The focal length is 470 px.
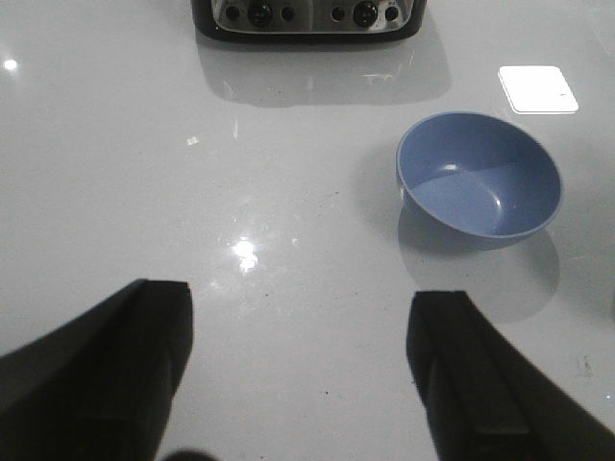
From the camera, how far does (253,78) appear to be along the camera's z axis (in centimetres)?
52.6

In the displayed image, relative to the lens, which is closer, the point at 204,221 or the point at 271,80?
the point at 204,221

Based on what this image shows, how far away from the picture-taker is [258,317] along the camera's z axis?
36.5 centimetres

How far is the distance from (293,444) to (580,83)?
1.635 ft

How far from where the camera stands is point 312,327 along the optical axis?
1.187 ft

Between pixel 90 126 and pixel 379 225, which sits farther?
pixel 90 126

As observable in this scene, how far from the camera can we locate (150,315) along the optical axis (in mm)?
98

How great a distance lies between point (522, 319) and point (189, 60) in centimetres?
42.9

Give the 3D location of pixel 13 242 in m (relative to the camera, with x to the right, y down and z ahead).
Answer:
(-0.243, 0.028, 0.393)

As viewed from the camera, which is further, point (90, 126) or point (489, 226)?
point (90, 126)

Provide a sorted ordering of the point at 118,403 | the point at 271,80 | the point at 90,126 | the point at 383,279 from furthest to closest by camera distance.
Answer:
1. the point at 271,80
2. the point at 90,126
3. the point at 383,279
4. the point at 118,403

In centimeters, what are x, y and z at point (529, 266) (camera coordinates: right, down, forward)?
(18.8, 4.9, 40.3)

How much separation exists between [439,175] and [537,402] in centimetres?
39.0

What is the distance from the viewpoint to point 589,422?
7.1 centimetres

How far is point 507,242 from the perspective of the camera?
0.359 m

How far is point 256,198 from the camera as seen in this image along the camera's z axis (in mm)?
430

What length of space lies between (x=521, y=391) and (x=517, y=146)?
38.6 cm

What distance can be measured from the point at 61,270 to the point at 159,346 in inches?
13.29

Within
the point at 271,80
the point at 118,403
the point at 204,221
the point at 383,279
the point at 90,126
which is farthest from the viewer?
the point at 271,80

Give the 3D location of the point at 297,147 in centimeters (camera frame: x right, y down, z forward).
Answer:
(-1.1, -6.2, 46.9)

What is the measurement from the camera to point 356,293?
0.380 metres

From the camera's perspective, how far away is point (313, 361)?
348 millimetres

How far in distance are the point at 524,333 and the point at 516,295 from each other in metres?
0.032
